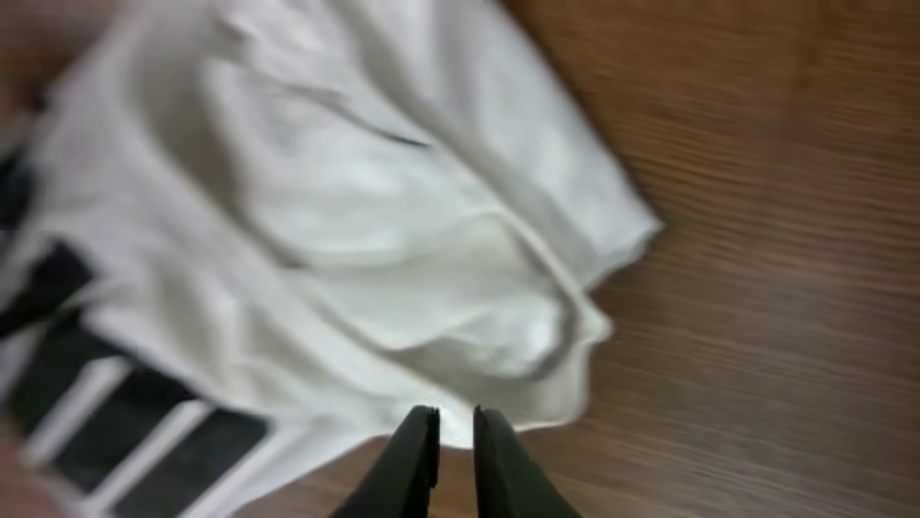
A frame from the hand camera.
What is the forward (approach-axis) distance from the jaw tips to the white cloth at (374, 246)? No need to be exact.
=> about 9 cm
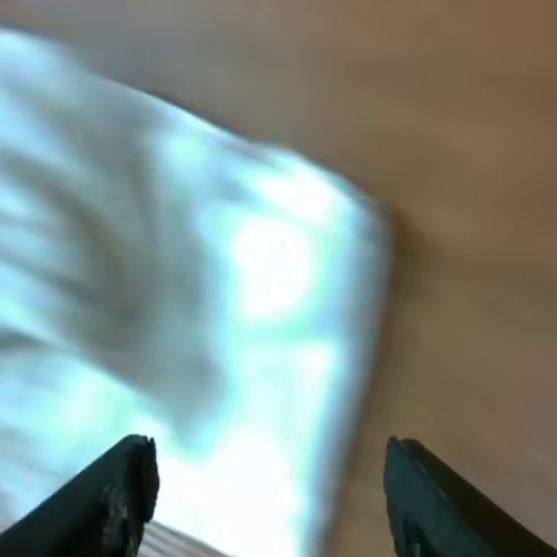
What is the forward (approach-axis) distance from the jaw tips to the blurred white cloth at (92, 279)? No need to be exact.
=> about 12 cm
